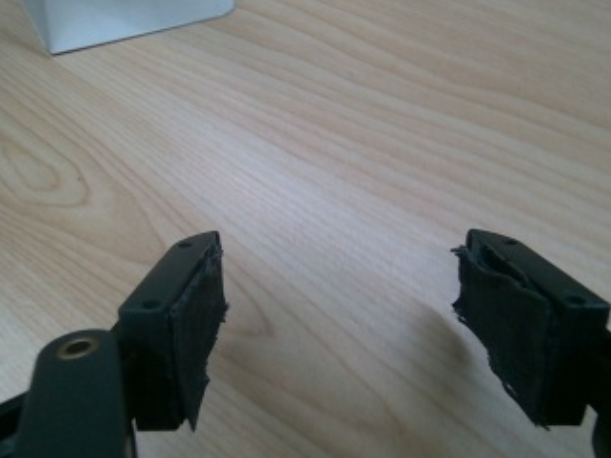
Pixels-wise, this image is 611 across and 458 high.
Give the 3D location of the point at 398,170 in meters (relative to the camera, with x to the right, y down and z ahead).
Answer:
(0.032, -0.020, 0.141)

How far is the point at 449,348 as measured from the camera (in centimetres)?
10.9

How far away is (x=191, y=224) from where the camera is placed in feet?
0.43

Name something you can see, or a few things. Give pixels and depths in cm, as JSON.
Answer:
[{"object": "rack", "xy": [125, 21], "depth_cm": 19.2}]

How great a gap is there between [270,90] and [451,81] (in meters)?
0.07

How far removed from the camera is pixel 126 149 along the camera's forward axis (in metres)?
0.15

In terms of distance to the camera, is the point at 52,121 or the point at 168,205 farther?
the point at 52,121

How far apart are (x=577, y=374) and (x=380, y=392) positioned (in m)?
0.05

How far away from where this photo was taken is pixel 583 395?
6.7 centimetres

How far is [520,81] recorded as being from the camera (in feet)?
0.54

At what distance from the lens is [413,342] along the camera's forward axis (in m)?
0.11

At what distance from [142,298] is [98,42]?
0.16 m

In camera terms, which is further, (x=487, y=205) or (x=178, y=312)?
(x=487, y=205)

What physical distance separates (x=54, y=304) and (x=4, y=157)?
0.07 m

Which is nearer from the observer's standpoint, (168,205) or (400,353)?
(400,353)

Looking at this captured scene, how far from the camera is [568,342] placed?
0.06m

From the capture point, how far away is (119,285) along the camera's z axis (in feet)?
0.39

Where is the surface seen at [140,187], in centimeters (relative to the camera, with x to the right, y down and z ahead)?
(-5.5, -1.4, 13.9)
